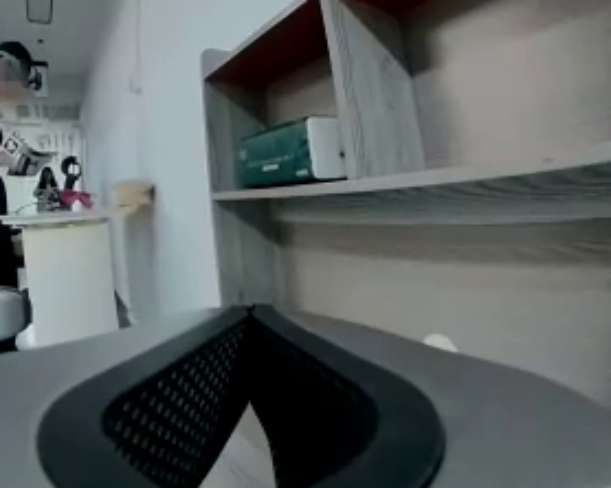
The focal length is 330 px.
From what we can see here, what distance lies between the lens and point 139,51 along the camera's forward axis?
124.8 centimetres

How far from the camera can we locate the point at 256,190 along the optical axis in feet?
1.422

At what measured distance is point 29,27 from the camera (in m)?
2.017

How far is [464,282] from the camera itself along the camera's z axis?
379 mm

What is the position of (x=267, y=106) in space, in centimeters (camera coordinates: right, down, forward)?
(-7.1, -26.2, 59.5)

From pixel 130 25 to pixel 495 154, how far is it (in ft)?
6.113

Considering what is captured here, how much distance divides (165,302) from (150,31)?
3.814 feet

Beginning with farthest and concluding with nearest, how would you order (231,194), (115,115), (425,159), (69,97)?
(69,97), (115,115), (231,194), (425,159)

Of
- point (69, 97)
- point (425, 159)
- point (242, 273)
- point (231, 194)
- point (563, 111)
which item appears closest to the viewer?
point (563, 111)

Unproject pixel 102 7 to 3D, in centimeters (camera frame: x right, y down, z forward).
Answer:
(-177.1, -198.2, 203.9)

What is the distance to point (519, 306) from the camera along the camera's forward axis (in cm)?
33.6

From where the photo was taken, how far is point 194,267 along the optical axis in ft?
3.307

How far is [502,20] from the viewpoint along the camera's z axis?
0.898ft

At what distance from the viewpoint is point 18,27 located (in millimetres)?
1971

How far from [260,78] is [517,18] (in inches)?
16.54

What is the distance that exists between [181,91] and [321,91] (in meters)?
0.642

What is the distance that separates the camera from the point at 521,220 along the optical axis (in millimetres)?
311

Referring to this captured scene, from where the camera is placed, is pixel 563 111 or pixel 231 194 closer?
pixel 563 111

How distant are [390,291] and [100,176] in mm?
2813

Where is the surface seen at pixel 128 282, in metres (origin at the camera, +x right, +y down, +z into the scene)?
(-1.100, 0.288, 1.966)

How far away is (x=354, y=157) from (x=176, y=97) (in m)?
0.882

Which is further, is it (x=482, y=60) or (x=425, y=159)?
(x=425, y=159)

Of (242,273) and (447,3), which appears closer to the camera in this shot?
(447,3)
